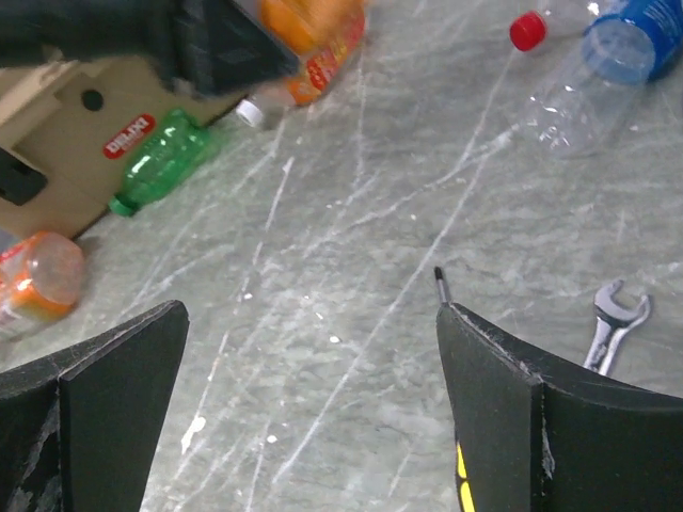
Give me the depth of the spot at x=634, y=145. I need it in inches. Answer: 15
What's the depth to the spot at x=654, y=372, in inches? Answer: 12
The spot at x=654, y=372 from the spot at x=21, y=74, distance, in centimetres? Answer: 63
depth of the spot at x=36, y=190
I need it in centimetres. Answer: 54
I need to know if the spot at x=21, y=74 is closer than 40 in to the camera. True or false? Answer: True
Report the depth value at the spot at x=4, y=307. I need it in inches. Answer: 21
